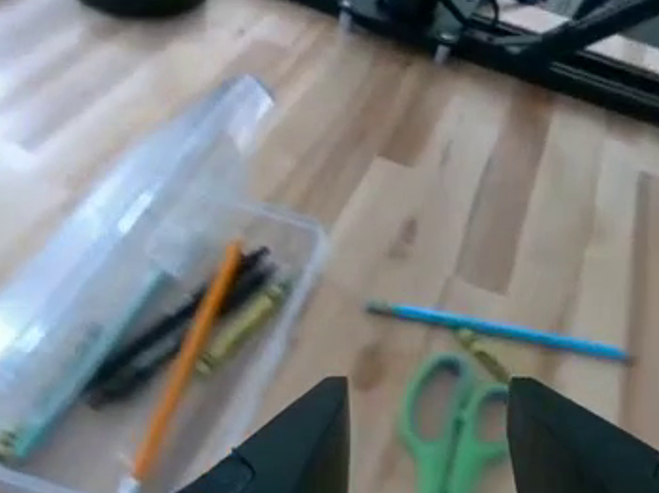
On which side of the gripper's jaws does the dark pen at 160,330 appear in the photo, left or right?
A) left
B) right
Answer: A) left
I need the orange pencil at 183,364 lined up with the gripper without moving the gripper. Should I move it left or right, as it appears in the image?
A) right
B) left
Answer: A) right
Would a 0.11 m advance of the gripper leave its fingertips short of the spot where they're even with the dark pen at 160,330?
A) Yes
B) No
Answer: A) Yes
